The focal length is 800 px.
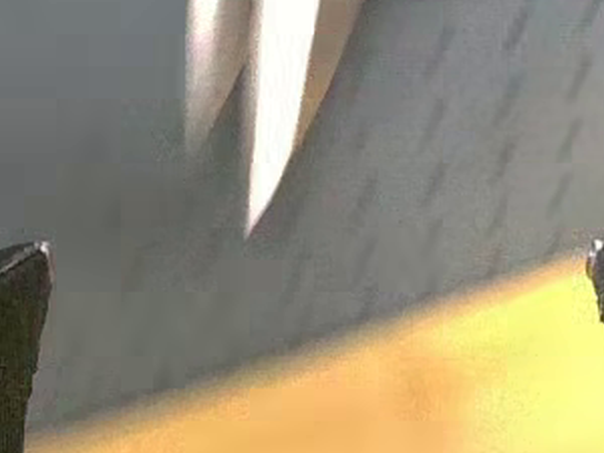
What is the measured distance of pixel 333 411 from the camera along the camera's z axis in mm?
268

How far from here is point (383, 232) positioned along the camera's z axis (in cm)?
25.7

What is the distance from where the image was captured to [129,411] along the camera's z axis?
0.270 metres

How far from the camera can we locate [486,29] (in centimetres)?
21.5

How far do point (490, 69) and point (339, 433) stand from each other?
12.5 centimetres

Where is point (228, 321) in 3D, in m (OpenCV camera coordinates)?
(-0.024, 0.031, 0.262)

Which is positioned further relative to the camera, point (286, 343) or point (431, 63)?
point (286, 343)

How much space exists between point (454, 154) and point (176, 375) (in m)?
0.117

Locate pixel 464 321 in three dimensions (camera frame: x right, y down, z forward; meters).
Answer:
(0.057, 0.034, 0.288)

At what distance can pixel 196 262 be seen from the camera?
0.775ft

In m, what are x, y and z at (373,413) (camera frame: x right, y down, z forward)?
(0.023, 0.062, 0.266)

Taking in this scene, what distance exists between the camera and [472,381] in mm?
270

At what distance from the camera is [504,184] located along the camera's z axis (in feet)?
0.857

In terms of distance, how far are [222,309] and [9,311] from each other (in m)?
0.170

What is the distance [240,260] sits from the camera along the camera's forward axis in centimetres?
24.3

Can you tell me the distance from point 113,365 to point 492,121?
141mm

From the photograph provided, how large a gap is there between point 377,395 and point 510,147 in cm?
9.2

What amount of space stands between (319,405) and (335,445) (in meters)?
0.016

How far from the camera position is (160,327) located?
0.252m
